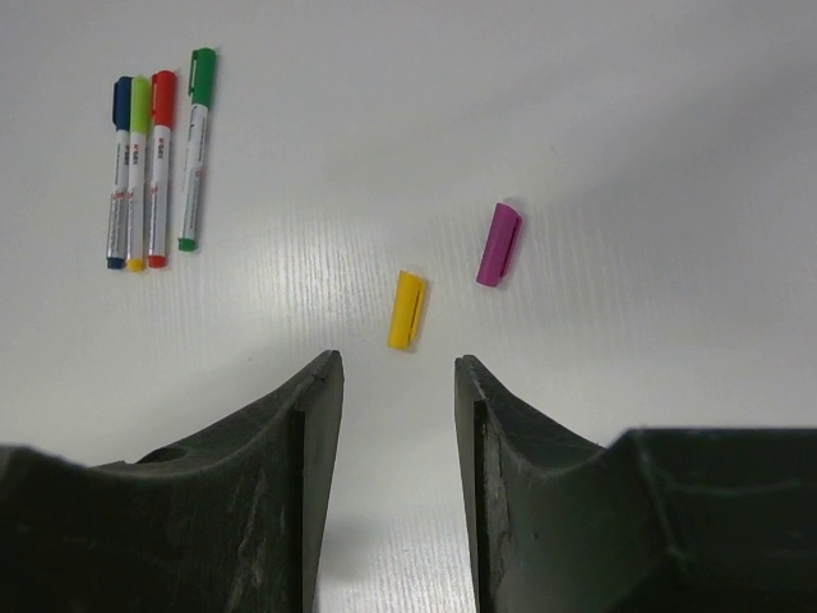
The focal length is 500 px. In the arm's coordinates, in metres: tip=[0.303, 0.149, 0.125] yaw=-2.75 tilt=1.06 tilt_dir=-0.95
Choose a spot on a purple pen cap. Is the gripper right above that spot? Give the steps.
Purple pen cap: at (499, 243)
Going straight down, the gripper lands at: (497, 364)
Offset right in the picture: about 0.005 m
Offset up in the picture: about 0.061 m
Picture right, in the arm's axes = (cos(yaw), sin(yaw)) = (cos(-2.75), sin(-2.75)) = (-0.924, -0.382)
Picture up, in the arm's axes = (-sin(yaw), cos(yaw)) = (0.382, -0.924)
Move = offset right * picture right + offset up * picture up = 0.005 * (-0.924, -0.382) + 0.061 * (0.382, -0.924) = (0.019, -0.058) m
New position = tip + move = (0.303, 0.149) + (0.019, -0.058) = (0.322, 0.091) m
Length of the move = sqrt(0.019^2 + (-0.058)^2) = 0.061 m
Lined up (within 0.02 m)? 0.061 >= 0.02, so no
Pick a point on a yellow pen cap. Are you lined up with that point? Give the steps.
Yellow pen cap: at (406, 308)
Going straight down, the gripper lands at: (497, 364)
Offset right in the picture: about -0.047 m
Offset up in the picture: about 0.030 m
Picture right, in the arm's axes = (cos(yaw), sin(yaw)) = (cos(-2.75), sin(-2.75)) = (-0.924, -0.382)
Picture up, in the arm's axes = (-sin(yaw), cos(yaw)) = (0.382, -0.924)
Move = offset right * picture right + offset up * picture up = -0.047 * (-0.924, -0.382) + 0.030 * (0.382, -0.924) = (0.055, -0.010) m
New position = tip + move = (0.303, 0.149) + (0.055, -0.010) = (0.358, 0.139) m
Length of the move = sqrt(0.055^2 + (-0.010)^2) = 0.056 m
Lined up (within 0.02 m)? 0.056 >= 0.02, so no
